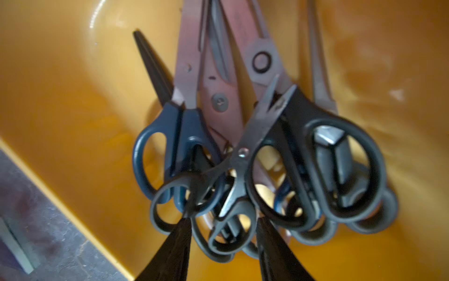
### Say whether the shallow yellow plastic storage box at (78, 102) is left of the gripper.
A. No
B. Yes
B. Yes

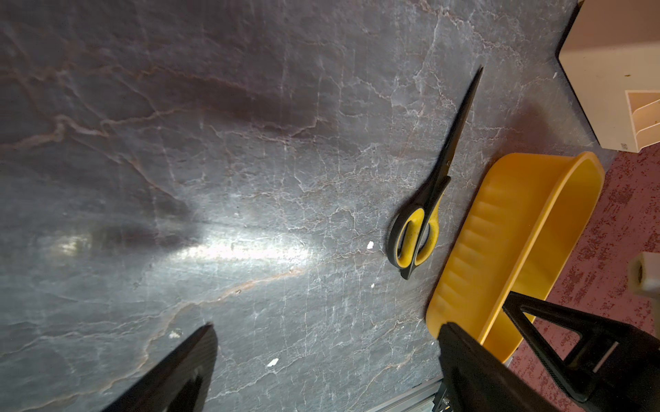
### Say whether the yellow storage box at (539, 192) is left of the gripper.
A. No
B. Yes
A. No

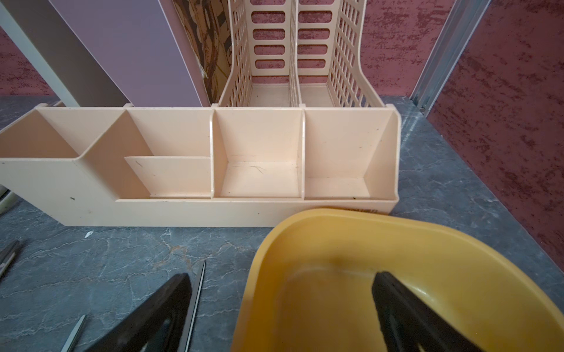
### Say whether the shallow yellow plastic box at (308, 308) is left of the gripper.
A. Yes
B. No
B. No

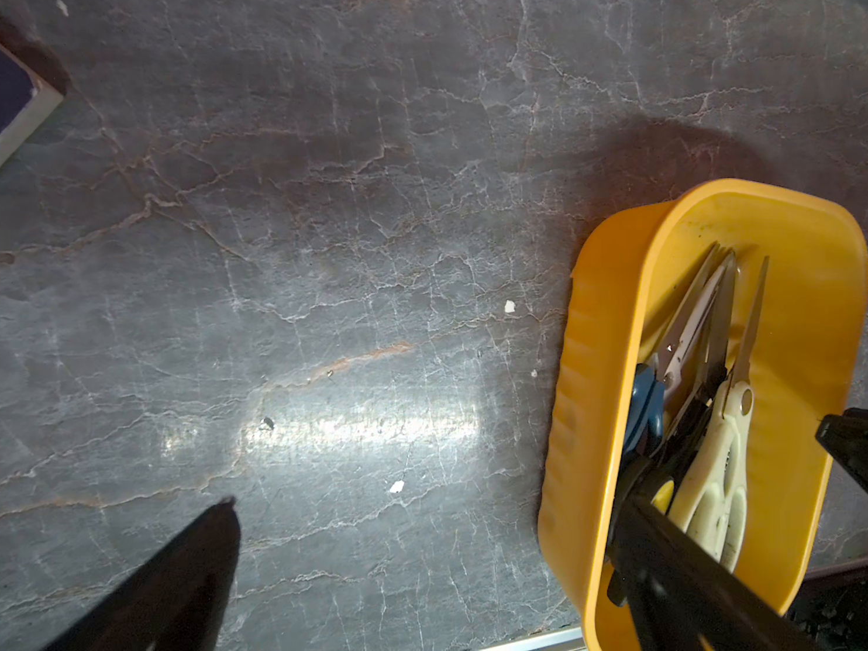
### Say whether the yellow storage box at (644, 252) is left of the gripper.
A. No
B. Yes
A. No

